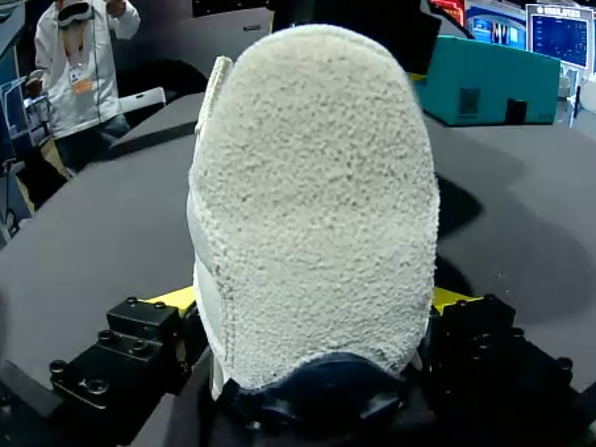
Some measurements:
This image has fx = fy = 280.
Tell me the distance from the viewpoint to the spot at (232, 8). Somewhere near 189.0 cm.
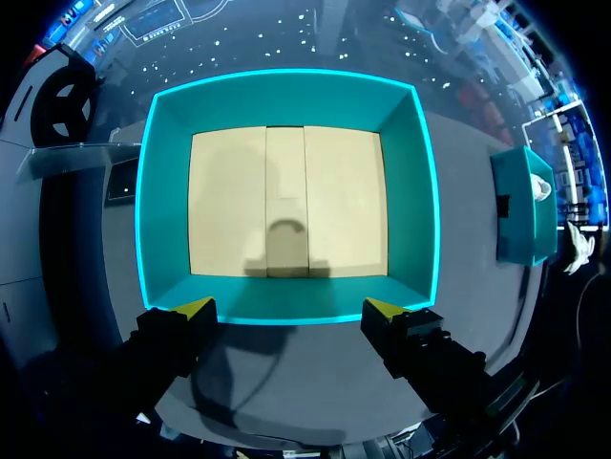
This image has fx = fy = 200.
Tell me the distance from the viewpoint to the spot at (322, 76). Somewhere near 20.3 cm.
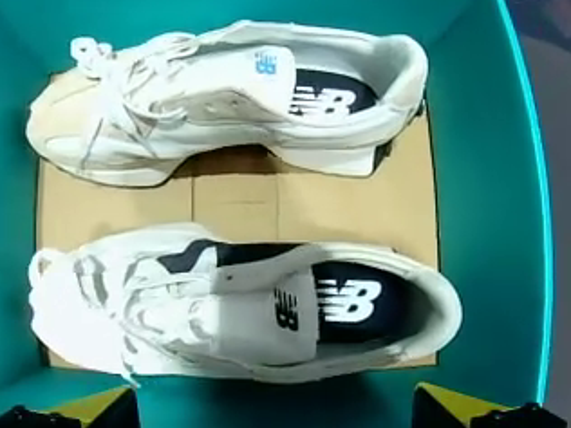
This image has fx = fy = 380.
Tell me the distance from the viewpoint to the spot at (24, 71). Somewhere near 25.2 cm.
